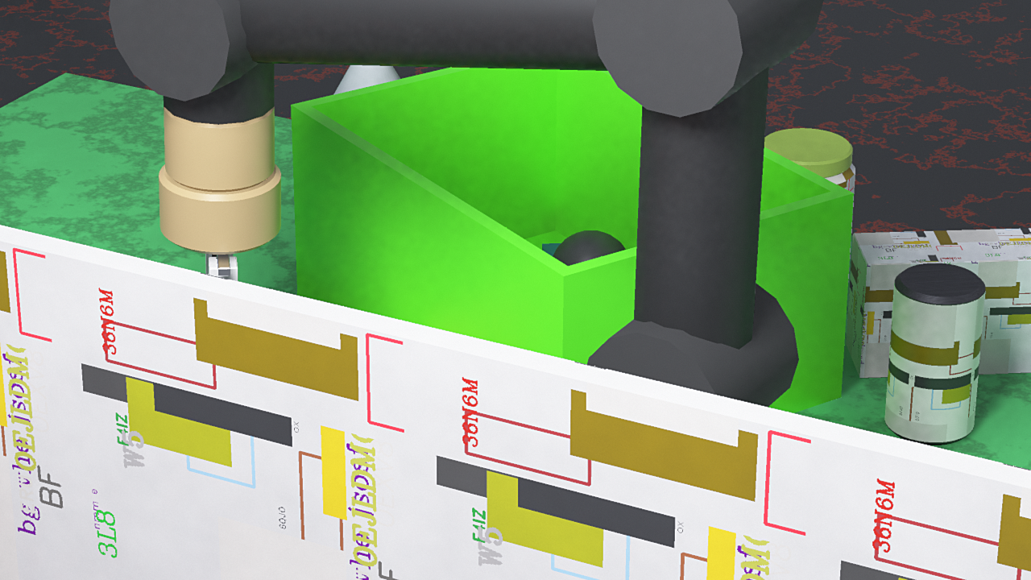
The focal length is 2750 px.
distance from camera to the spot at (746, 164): 1.65 metres
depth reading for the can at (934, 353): 2.00 metres
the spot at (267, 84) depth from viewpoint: 1.84 metres
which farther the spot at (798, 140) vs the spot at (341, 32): The spot at (798, 140)
